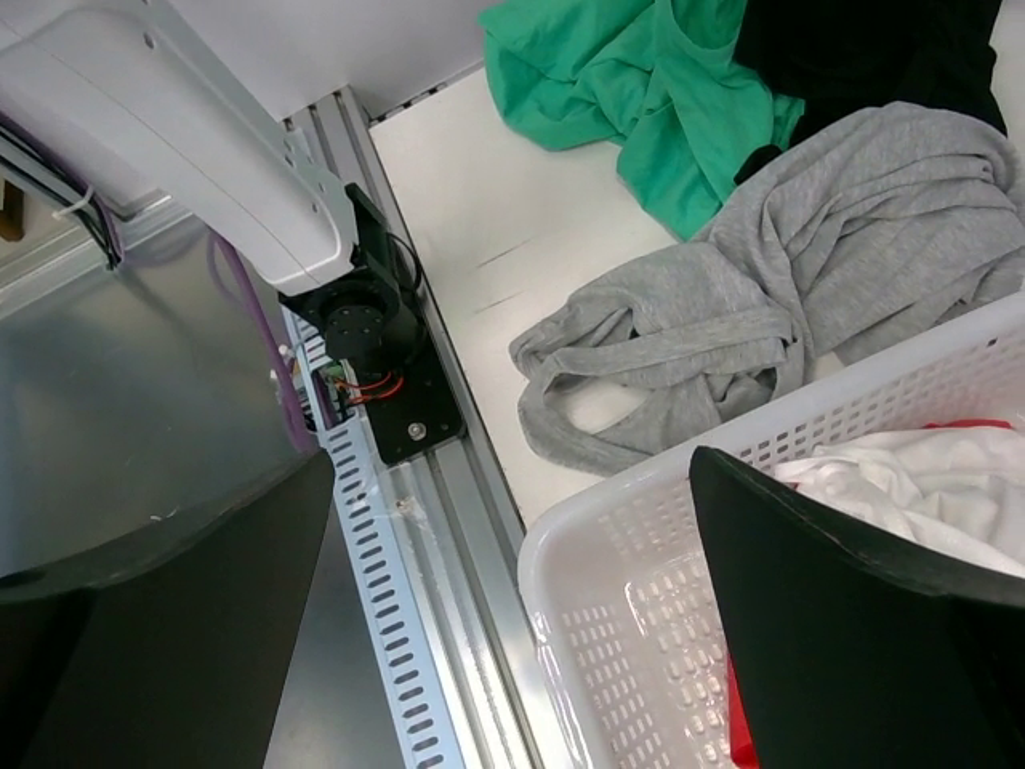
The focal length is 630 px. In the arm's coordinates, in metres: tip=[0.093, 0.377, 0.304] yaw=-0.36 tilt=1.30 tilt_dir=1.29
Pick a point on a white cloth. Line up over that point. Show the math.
White cloth: at (945, 489)
Spot straight below the gripper: (626, 586)
Error right in the picture ≈ 0.159 m
Error up in the picture ≈ 0.030 m
Picture right, in the arm's axes = (cos(yaw), sin(yaw)) = (cos(-0.36), sin(-0.36)) = (0.936, -0.352)
Picture up, in the arm's axes = (-sin(yaw), cos(yaw)) = (0.352, 0.936)
Move = error right × picture right + error up × picture up = 0.159 × (0.936, -0.352) + 0.030 × (0.352, 0.936) = (0.159, -0.028) m
Goal = tip + move = (0.093, 0.377) + (0.159, -0.028) = (0.252, 0.349) m
Distance to move = √(0.159² + (-0.028)²) = 0.161 m
Already lined up (within 0.02 m)? 0.161 ≥ 0.02, so no
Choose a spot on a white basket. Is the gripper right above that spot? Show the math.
White basket: at (614, 575)
Spot straight below the gripper: (626, 586)
Error right in the picture ≈ -0.005 m
Error up in the picture ≈ 0.005 m
Picture right, in the arm's axes = (cos(yaw), sin(yaw)) = (cos(-0.36), sin(-0.36)) = (0.936, -0.352)
Picture up, in the arm's axes = (-sin(yaw), cos(yaw)) = (0.352, 0.936)
Move = error right × picture right + error up × picture up = -0.005 × (0.936, -0.352) + 0.005 × (0.352, 0.936) = (-0.003, 0.006) m
Goal = tip + move = (0.093, 0.377) + (-0.003, 0.006) = (0.090, 0.383) m
Distance to move = √((-0.003)² + 0.006²) = 0.007 m
Lined up (within 0.02 m)? 0.007 < 0.02, so yes
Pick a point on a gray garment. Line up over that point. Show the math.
Gray garment: at (881, 228)
Spot straight below the gripper: (626, 586)
Error right in the picture ≈ 0.179 m
Error up in the picture ≈ 0.208 m
Picture right, in the arm's axes = (cos(yaw), sin(yaw)) = (cos(-0.36), sin(-0.36)) = (0.936, -0.352)
Picture up, in the arm's axes = (-sin(yaw), cos(yaw)) = (0.352, 0.936)
Move = error right × picture right + error up × picture up = 0.179 × (0.936, -0.352) + 0.208 × (0.352, 0.936) = (0.241, 0.132) m
Goal = tip + move = (0.093, 0.377) + (0.241, 0.132) = (0.334, 0.509) m
Distance to move = √(0.241² + 0.132²) = 0.275 m
Already lined up (within 0.02 m)? 0.275 ≥ 0.02, so no
